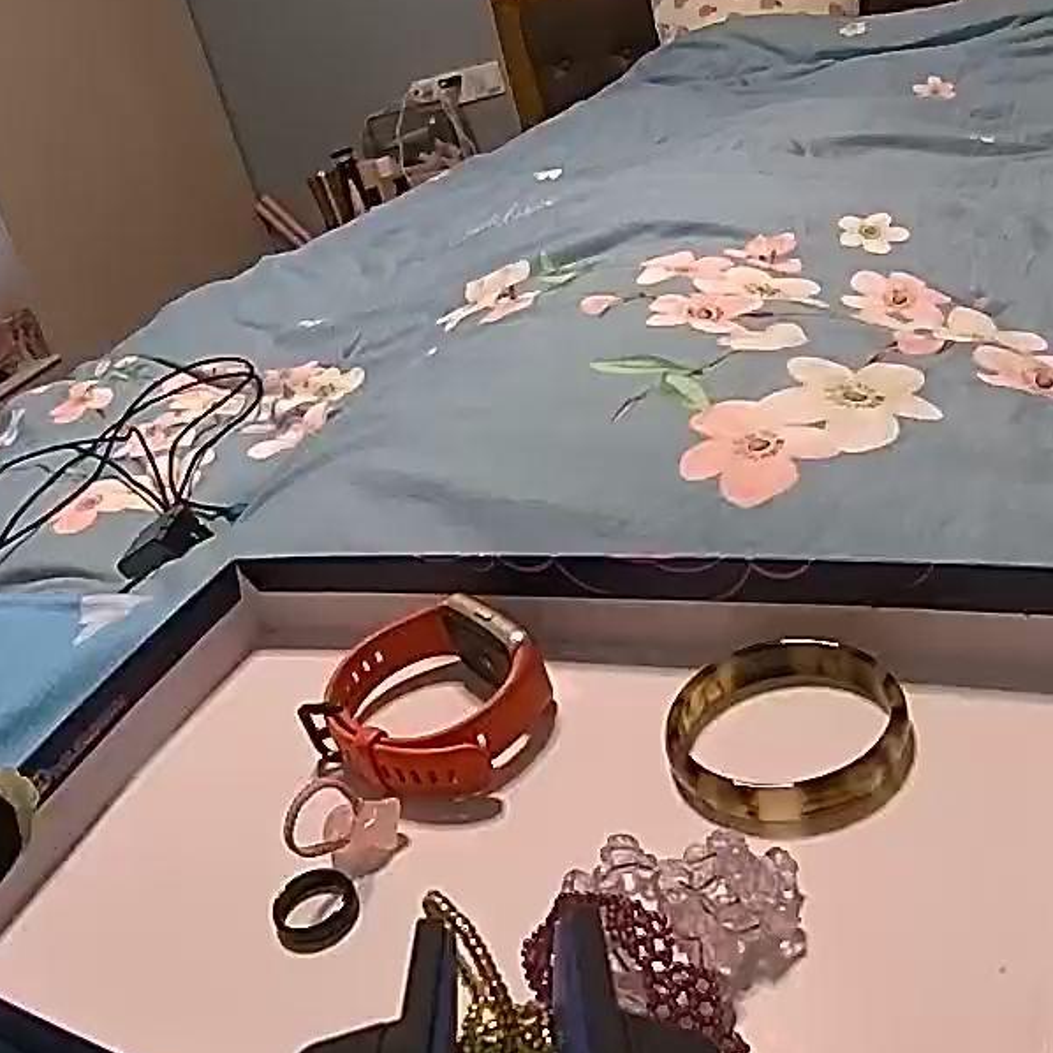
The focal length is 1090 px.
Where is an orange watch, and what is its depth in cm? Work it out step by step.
Position in the image: (467, 758)
Endpoints: (359, 783), (517, 625)
Span in the image = sqrt((517 - 359)^2 + (783 - 625)^2) = 223 px
True span ≈ 6.2 cm
Depth = focal length * true span / span in the image = 1090 * 6.2 / 223 = 30.3 cm
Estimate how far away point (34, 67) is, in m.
2.162
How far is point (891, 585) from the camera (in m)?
0.272
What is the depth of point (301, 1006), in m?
0.245
